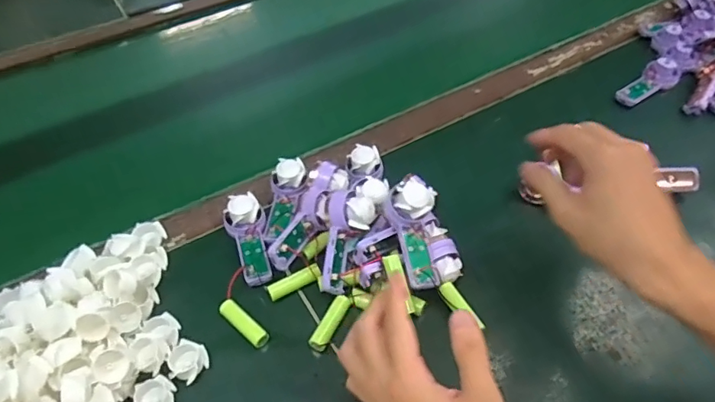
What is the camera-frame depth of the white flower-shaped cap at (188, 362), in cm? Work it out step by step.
Opposite edges: (187, 339), (187, 385)
Real span across the line of sight ≈ 3.7 cm
Span in the image = 385 − 339 = 46 px
Focal length ≈ 510 px
Distance from the camera = focal length × real span / span in the image = 510 × 3.7 / 46 = 41.0 cm
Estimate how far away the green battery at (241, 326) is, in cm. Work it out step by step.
Opposite edges: (222, 302), (265, 344)
Real span across the line of sight ≈ 5.2 cm
Span in the image = √((265 − 222)² + (344 − 302)²) = 60 px
Distance from the camera = focal length × real span / span in the image = 510 × 5.2 / 60 = 44.2 cm
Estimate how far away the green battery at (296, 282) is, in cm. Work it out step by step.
Opposite edges: (268, 294), (319, 269)
Real span across the line of sight ≈ 5.1 cm
Span in the image = √((319 − 268)² + (294 − 269)²) = 57 px
Distance from the camera = focal length × real span / span in the image = 510 × 5.1 / 57 = 45.6 cm
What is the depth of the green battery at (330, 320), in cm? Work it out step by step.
Opposite edges: (347, 296), (314, 350)
Real span across the line of sight ≈ 5.4 cm
Span in the image = √((347 − 314)² + (350 − 296)²) = 63 px
Distance from the camera = focal length × real span / span in the image = 510 × 5.4 / 63 = 43.7 cm
